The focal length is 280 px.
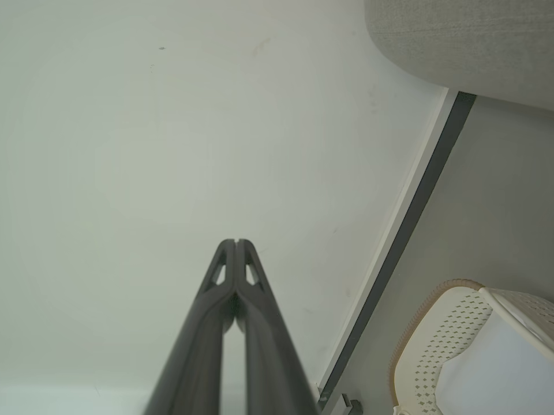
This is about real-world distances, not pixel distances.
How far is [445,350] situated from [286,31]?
24.55 inches

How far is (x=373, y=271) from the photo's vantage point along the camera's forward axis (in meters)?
0.761

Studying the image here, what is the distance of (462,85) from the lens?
0.327 meters

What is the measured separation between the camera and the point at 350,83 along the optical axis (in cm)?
54.8

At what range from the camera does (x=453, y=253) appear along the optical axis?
61.8 centimetres

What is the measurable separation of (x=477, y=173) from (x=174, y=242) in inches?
25.34

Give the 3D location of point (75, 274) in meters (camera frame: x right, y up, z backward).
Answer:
(-0.499, -0.164, -0.616)

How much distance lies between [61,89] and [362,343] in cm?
99.8

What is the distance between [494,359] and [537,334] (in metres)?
0.179

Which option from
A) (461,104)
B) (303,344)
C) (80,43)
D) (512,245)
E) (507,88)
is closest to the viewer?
(507,88)

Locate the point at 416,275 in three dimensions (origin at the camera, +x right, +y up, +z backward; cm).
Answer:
(33.2, -16.6, -70.6)

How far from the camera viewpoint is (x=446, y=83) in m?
0.353

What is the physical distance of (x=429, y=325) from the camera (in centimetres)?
48.7

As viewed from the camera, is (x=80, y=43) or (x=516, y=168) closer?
(x=80, y=43)

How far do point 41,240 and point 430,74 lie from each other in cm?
77.6

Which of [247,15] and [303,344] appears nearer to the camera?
[247,15]

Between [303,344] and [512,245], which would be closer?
[512,245]

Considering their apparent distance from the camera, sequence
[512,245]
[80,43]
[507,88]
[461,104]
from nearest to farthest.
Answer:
[507,88]
[80,43]
[512,245]
[461,104]

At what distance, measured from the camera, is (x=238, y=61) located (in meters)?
0.494

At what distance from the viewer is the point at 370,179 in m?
0.647

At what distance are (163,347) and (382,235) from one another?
693 mm

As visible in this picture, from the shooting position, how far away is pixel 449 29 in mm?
250

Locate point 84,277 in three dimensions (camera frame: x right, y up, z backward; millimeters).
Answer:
(-480, -173, -624)
